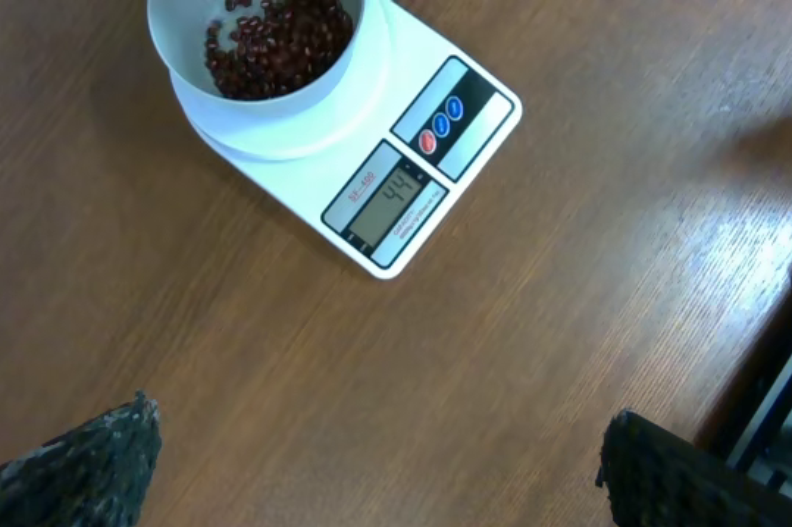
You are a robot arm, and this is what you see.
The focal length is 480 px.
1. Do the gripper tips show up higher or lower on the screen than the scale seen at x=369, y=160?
lower
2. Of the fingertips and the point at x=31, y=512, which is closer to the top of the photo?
the fingertips
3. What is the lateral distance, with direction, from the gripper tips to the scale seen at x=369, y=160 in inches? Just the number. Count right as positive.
-0.5
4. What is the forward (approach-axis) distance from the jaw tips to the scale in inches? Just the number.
9.4
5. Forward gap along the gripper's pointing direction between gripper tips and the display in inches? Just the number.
8.8
